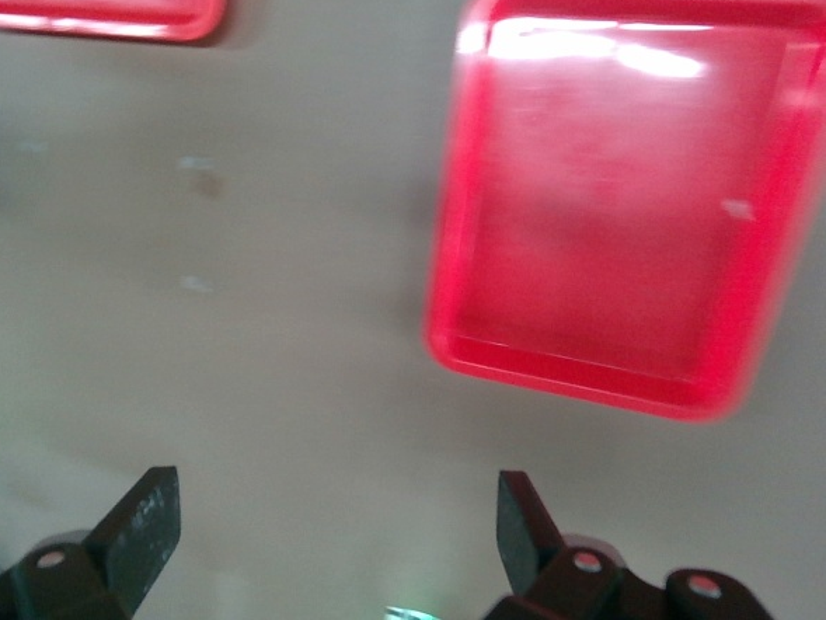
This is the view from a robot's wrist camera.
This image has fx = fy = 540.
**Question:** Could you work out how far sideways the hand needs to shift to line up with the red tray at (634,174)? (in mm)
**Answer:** 219 to the right

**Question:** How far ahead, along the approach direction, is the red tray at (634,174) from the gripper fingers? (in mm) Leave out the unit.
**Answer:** 288

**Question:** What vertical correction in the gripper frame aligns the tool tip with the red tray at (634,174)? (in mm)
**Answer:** 117 up

